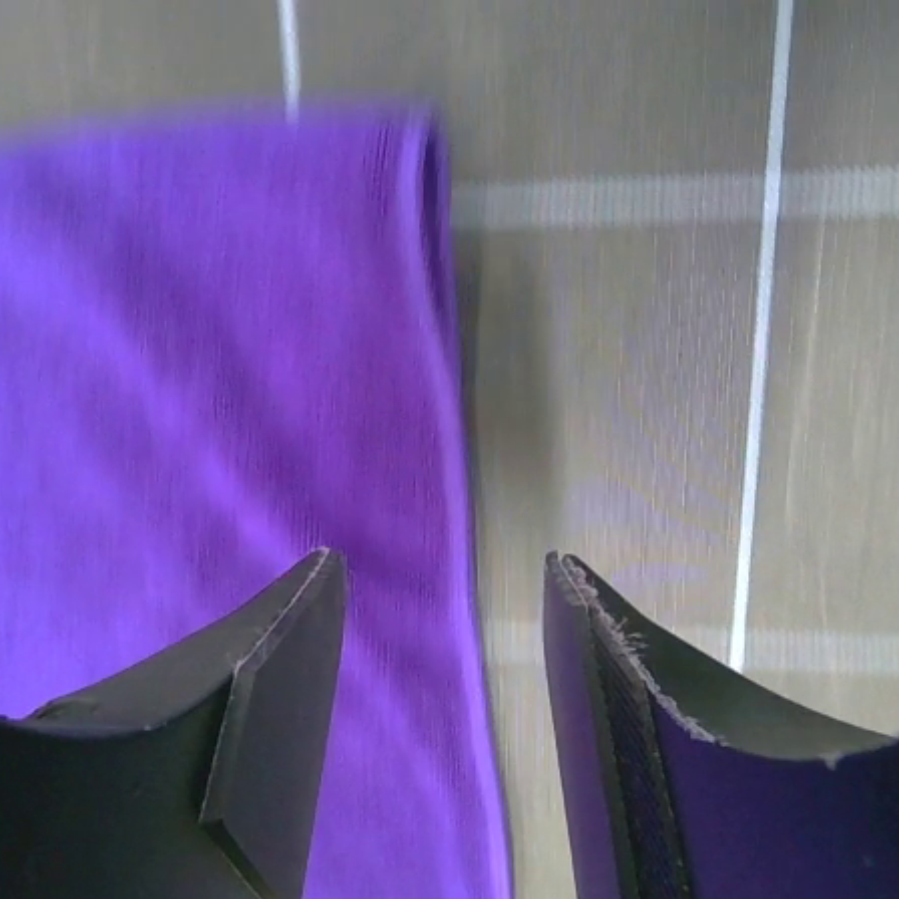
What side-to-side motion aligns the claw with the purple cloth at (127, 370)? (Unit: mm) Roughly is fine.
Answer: 81 mm to the left
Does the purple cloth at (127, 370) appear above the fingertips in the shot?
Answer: yes
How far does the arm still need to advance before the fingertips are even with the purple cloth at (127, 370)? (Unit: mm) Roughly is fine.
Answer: ~67 mm
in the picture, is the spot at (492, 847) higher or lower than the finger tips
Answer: lower
